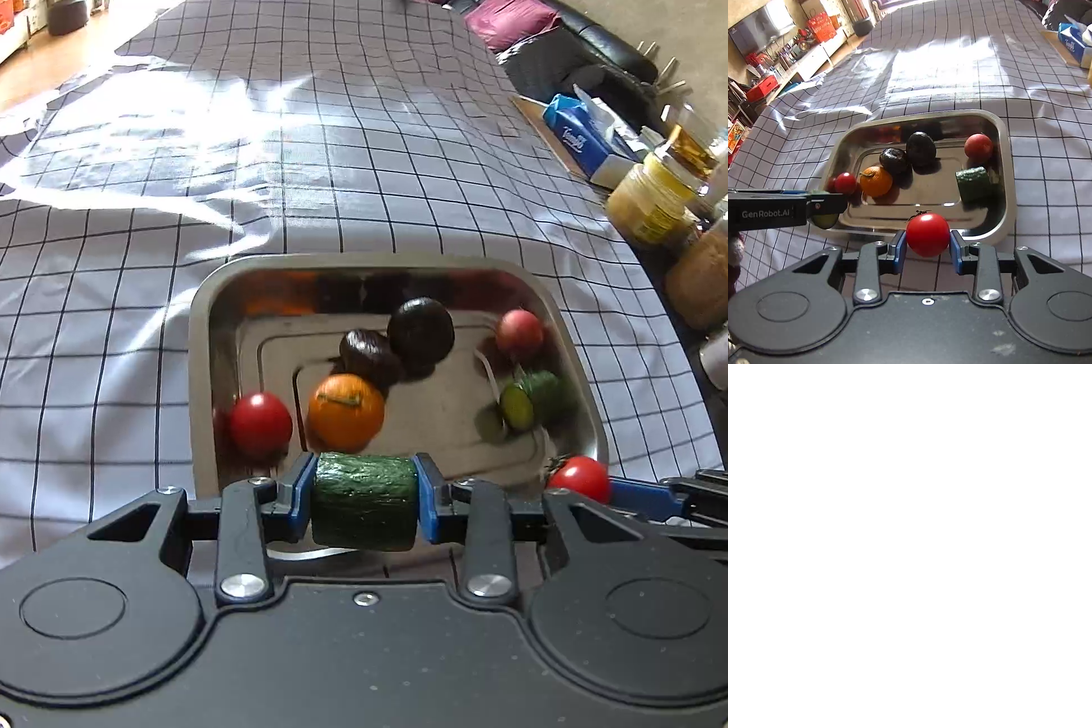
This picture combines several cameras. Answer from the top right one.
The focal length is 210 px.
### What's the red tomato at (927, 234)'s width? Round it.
3 cm

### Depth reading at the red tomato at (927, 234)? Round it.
12 cm

